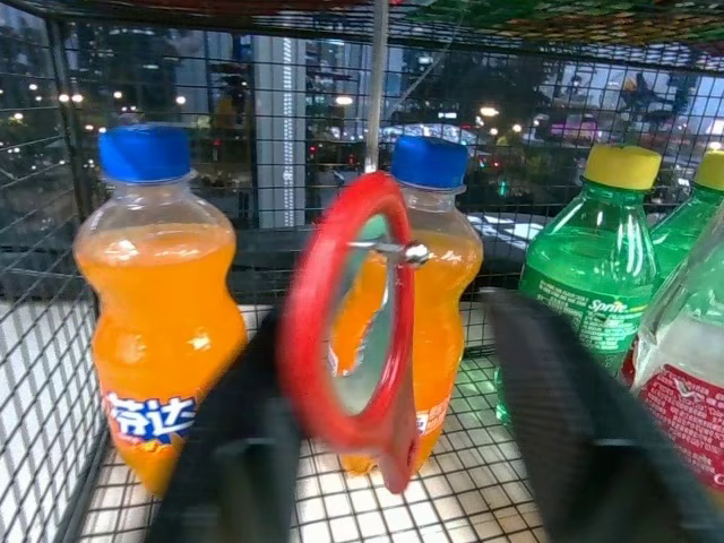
Question: Along the viewing direction, how far away is the point at (341, 206)?
Answer: 3.0 inches

Question: Range to the point at (147, 251)?
Answer: 5.9 inches

Question: What's the camera's distance to the point at (641, 177)?
Answer: 7.8 inches

Question: How far apart, point to point, are the point at (249, 355) and the point at (115, 466)?
Answer: 8.3 inches

Question: Estimate how far from the lens the point at (344, 205) is.
Answer: 3.0 inches

Question: How far off is the point at (341, 209) from the point at (641, 177)?
Answer: 7.1 inches

Question: Where along the depth axis is the point at (249, 355), counting from the camera?
Answer: 2.8 inches

